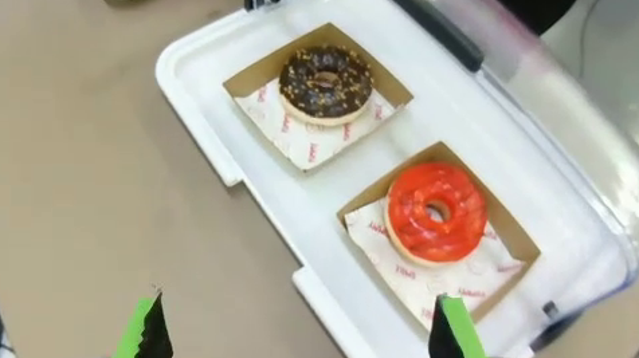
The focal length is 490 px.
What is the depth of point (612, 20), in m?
1.93
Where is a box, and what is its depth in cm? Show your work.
Pixel: (290, 136)
Edges: (262, 135), (370, 52)
Size in pixels = √((370 − 262)² + (135 − 52)²) = 136 px
Actual size ≈ 14.0 cm
Depth = focal length × actual size ÷ size in pixels = 490 × 14.0 ÷ 136 = 50.4 cm
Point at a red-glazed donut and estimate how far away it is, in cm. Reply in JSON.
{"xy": [430, 189], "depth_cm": 41.3}
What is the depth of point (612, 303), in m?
0.40
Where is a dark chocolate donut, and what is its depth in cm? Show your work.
Pixel: (325, 82)
Edges: (279, 81), (372, 81)
Size in pixels = 372 − 279 = 93 px
Actual size ≈ 9.2 cm
Depth = focal length × actual size ÷ size in pixels = 490 × 9.2 ÷ 93 = 48.5 cm
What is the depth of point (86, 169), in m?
0.46
